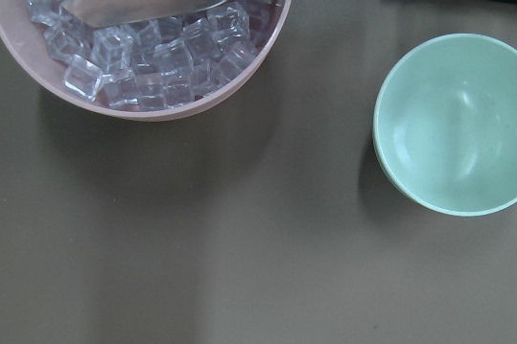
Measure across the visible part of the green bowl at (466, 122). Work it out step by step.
Real size ≈ 13.3 cm
Opposite edges: (464, 34), (464, 215)
Apparent size = 215 − 34 = 181 px
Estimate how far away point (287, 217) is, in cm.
37.5
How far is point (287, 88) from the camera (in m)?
0.38
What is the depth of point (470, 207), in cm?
33.8
